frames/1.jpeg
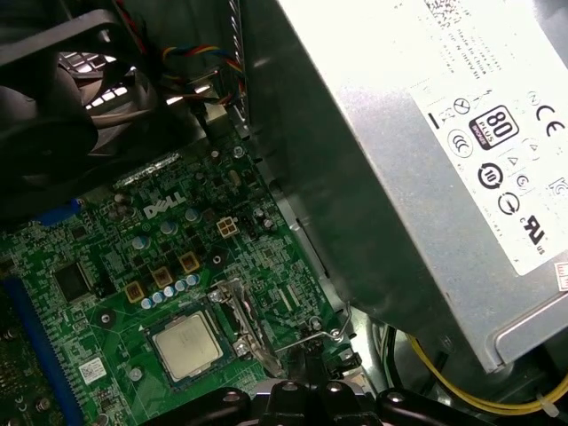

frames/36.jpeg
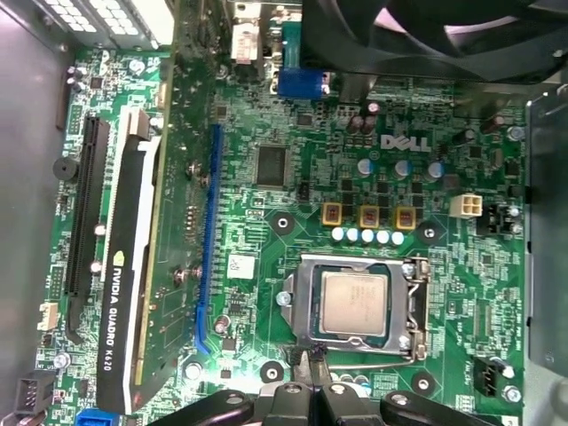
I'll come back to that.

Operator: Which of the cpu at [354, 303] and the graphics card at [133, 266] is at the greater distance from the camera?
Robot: the cpu
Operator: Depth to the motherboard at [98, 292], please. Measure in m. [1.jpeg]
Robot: about 0.212 m
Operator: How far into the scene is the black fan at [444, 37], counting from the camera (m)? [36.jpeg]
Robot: about 0.123 m
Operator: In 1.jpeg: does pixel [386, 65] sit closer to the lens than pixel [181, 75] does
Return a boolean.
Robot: true
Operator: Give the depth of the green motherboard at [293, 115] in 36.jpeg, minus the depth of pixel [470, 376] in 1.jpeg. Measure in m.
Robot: -0.047 m
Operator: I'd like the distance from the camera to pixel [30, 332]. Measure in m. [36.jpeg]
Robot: about 0.174 m
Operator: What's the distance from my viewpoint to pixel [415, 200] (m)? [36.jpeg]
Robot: about 0.182 m
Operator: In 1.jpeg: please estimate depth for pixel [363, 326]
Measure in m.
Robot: about 0.231 m
